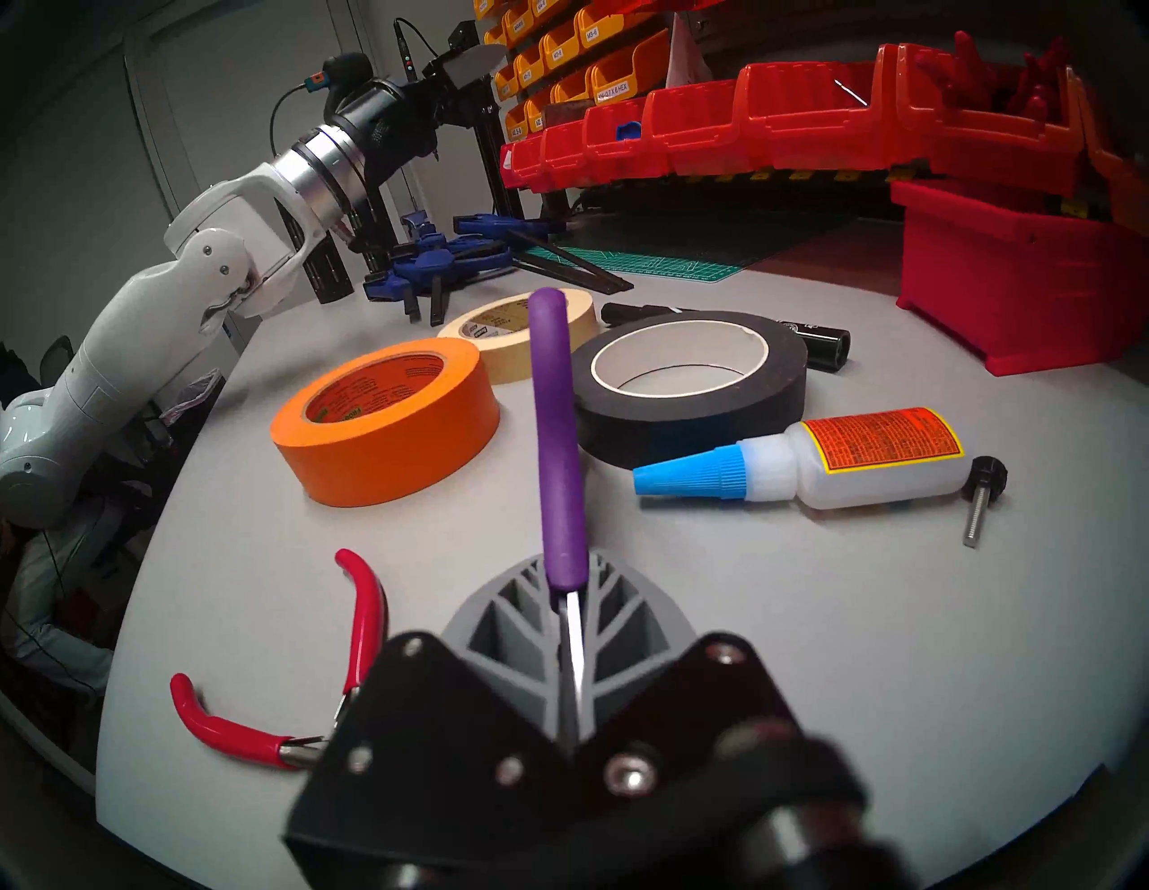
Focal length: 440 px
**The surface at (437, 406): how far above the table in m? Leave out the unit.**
0.034

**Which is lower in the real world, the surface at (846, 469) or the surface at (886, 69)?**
surface at (846, 469)

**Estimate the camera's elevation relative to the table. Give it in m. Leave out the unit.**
0.114

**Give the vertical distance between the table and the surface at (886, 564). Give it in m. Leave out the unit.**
0.000

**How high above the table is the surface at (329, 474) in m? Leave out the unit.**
0.020

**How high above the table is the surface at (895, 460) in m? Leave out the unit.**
0.022

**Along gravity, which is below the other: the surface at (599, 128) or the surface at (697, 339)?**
surface at (697, 339)

